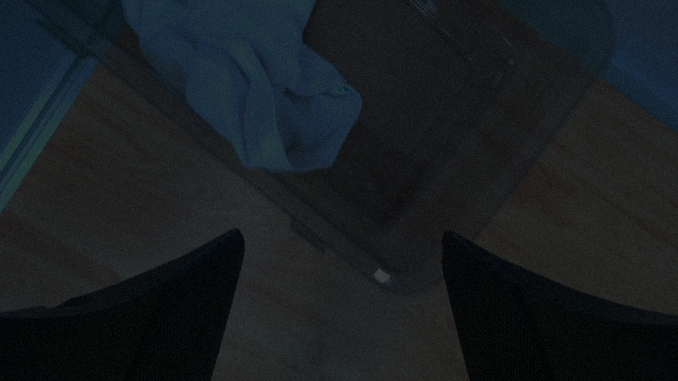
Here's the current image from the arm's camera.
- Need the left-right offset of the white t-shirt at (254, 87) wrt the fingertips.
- Left by 73 millimeters
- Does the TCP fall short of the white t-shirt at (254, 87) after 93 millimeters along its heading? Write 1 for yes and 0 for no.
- 1
